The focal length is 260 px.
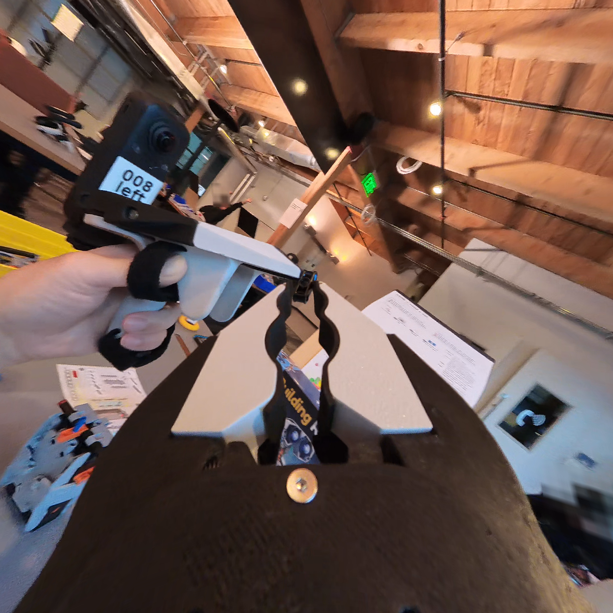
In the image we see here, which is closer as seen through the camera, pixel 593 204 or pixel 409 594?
pixel 409 594

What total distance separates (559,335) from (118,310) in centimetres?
497.3

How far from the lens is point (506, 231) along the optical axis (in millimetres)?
3653

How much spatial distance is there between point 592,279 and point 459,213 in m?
1.80

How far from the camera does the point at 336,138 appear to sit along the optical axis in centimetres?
344.3

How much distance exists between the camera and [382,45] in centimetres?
238.7

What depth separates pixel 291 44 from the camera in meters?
2.48

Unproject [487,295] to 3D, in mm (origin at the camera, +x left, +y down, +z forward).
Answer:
(-2872, -170, 4091)

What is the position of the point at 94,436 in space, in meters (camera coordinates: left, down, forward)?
(0.212, 0.130, 0.258)

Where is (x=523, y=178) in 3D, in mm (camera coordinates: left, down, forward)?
(-2191, -1290, 2594)

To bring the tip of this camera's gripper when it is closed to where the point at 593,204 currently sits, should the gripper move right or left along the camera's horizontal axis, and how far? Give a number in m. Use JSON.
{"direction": "right", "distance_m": 2.544}

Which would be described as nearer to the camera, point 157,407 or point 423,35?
point 157,407

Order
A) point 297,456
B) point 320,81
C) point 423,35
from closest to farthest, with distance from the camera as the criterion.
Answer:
point 297,456 → point 423,35 → point 320,81

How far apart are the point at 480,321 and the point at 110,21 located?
825.6 cm

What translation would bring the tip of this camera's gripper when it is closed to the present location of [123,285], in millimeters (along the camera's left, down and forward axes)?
(114, 0, 9)

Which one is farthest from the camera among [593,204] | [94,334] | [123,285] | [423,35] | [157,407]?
[593,204]

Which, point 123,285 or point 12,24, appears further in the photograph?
point 12,24

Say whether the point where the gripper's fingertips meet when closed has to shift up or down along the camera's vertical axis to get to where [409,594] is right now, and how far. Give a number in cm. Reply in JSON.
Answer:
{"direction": "down", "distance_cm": 5.6}

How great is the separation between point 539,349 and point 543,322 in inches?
15.50

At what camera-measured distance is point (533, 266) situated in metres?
3.88

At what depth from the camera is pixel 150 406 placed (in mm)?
70

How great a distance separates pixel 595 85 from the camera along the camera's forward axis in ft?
6.09

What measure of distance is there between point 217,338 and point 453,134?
3.96 meters

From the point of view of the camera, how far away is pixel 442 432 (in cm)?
6.3

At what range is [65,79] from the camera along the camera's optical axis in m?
4.79

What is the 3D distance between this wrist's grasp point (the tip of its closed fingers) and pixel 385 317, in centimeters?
48.9

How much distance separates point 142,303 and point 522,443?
15.739 feet
